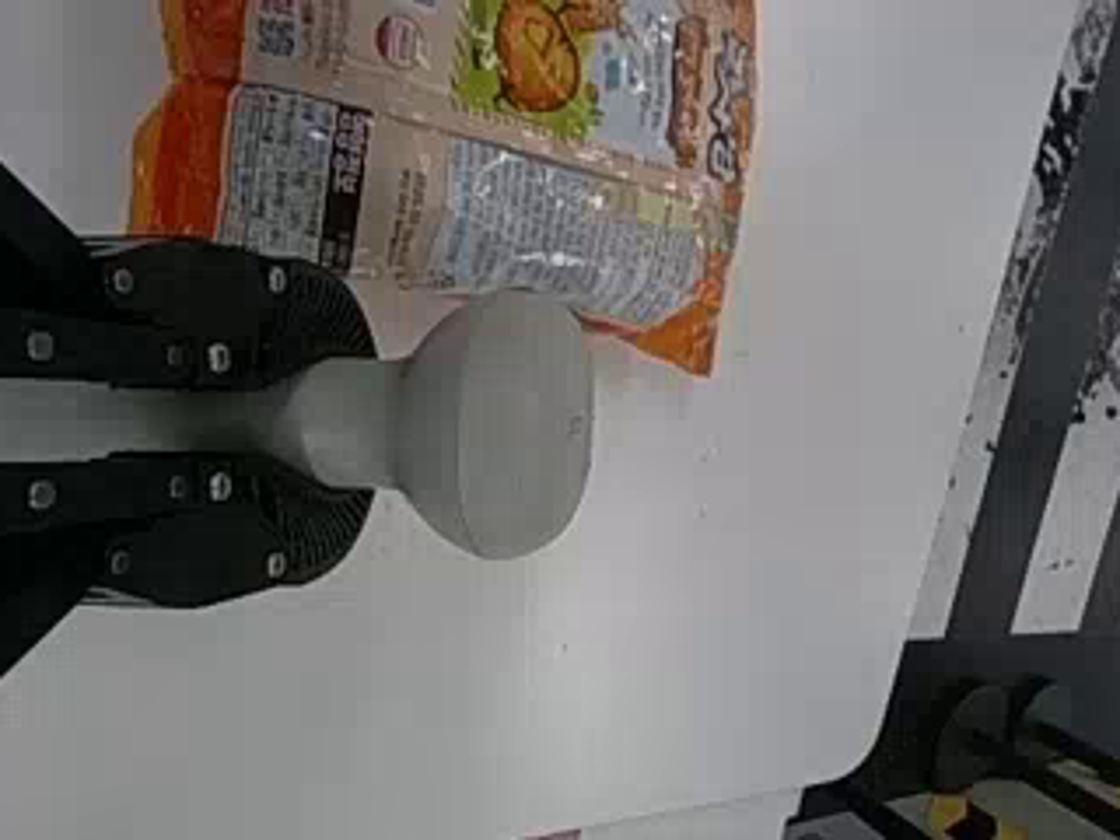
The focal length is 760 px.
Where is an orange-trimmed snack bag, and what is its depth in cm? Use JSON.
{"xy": [463, 148], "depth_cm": 24.1}
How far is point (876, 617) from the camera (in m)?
0.52
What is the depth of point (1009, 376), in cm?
187.4
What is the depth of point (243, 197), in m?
0.22
